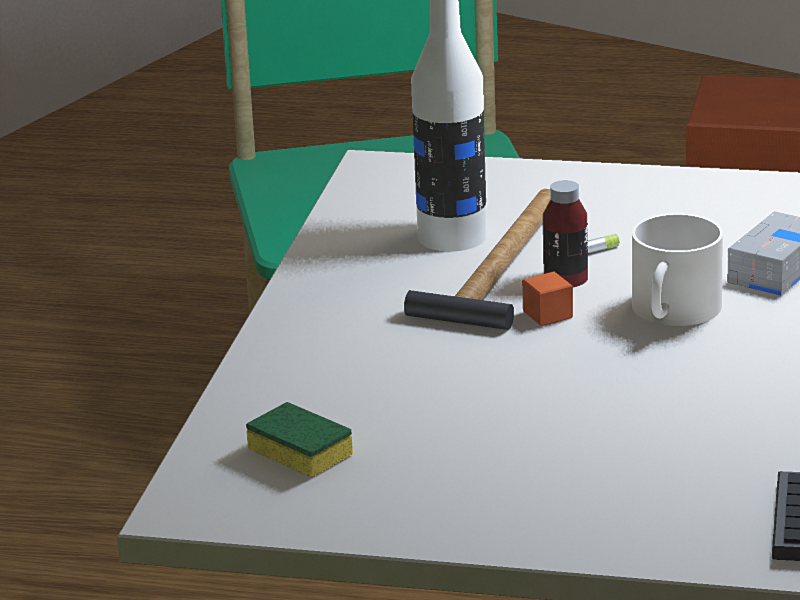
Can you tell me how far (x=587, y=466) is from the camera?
236.2 cm

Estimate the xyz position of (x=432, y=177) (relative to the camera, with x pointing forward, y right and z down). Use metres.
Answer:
(2.748, 0.035, -0.131)

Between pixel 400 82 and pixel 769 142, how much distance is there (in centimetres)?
152.8

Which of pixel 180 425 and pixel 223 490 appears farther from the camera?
pixel 180 425

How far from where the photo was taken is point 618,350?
2562 millimetres

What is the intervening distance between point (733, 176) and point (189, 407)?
152.5 centimetres

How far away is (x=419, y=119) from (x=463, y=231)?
0.440 feet

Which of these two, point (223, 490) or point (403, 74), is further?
point (403, 74)

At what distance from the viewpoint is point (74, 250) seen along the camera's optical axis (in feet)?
15.72

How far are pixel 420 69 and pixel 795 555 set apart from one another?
75.8 cm

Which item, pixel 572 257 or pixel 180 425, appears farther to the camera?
pixel 180 425

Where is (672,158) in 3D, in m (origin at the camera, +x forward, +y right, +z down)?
(5.060, 0.535, -0.278)

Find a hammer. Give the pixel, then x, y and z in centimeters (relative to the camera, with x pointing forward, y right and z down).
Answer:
(483, 279), at (266.5, 8.6, -2.1)

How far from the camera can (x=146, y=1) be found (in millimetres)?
5578

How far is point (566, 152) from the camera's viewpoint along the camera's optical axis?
5108 mm

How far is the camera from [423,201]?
109.08 inches

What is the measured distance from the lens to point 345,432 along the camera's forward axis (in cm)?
238.0

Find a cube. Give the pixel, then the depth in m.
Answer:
[547, 298], 2.604 m

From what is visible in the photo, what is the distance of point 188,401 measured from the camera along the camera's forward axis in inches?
167.36
